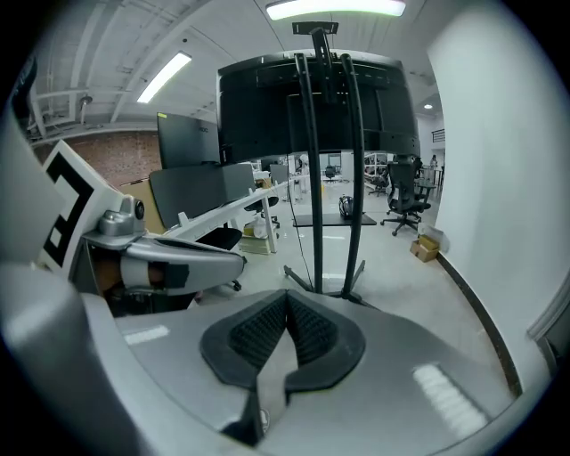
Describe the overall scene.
This is a fisheye view of an open office or lab space with white walls, a pale shiny floor and bright ceiling lights. A large screen on a wheeled-looking stand with black poles stands in the middle, with desks and monitors to the left and an office chair to the right. Grey equipment with dark ribbed gripping pads fills the foreground.
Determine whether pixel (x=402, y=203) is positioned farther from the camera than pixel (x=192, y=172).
yes
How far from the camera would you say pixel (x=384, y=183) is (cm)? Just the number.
371
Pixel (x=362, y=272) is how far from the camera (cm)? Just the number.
109
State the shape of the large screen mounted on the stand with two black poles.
Rectangular
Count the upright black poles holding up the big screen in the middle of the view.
Two
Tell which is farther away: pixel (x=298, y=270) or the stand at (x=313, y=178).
pixel (x=298, y=270)
